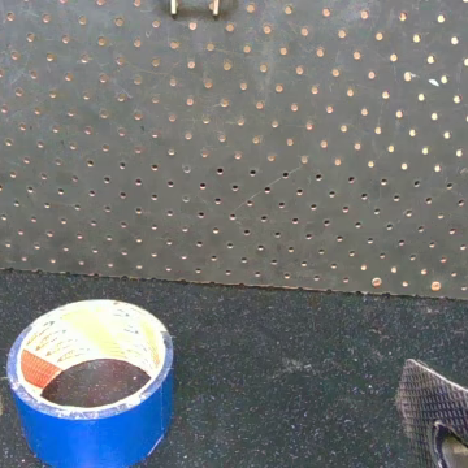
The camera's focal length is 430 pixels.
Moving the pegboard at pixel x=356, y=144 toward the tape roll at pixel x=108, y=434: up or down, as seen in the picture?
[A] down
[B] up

[A]

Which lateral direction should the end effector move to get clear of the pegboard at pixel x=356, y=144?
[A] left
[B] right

[A]

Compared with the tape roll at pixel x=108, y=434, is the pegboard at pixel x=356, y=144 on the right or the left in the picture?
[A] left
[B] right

[B]

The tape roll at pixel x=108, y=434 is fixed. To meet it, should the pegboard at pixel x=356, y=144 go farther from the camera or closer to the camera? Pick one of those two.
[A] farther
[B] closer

[B]

